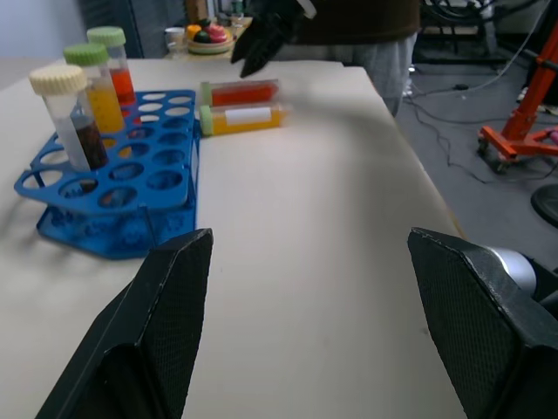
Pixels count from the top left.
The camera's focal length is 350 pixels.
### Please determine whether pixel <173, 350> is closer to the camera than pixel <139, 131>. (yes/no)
Yes

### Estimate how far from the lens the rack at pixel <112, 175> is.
10.9 in

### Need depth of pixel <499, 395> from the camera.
2.4 in

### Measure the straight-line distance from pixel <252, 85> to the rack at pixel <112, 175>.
11.3 in

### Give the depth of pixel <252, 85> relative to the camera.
19.7 in

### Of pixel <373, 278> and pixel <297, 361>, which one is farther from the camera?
Pixel <373, 278>

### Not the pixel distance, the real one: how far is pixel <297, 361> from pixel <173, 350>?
5.8 in

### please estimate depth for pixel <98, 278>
9.9 in

